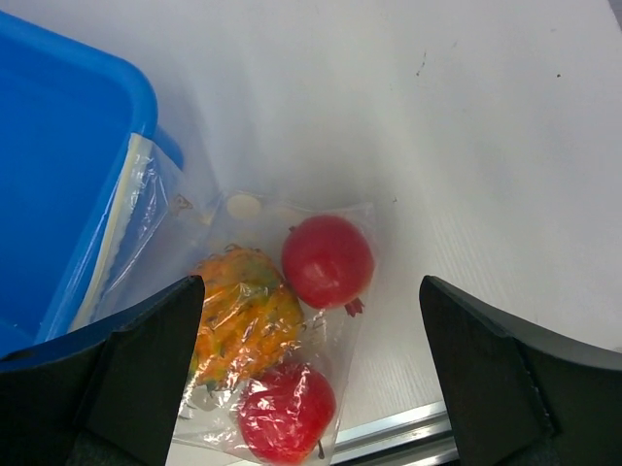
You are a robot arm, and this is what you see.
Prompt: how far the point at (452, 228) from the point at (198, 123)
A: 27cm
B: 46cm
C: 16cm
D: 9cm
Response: A

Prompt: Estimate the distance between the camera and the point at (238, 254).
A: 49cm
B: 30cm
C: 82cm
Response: B

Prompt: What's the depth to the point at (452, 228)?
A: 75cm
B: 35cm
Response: B

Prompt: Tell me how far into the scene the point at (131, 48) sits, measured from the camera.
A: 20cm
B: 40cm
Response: B

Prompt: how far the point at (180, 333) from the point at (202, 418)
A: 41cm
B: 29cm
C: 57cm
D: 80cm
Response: B

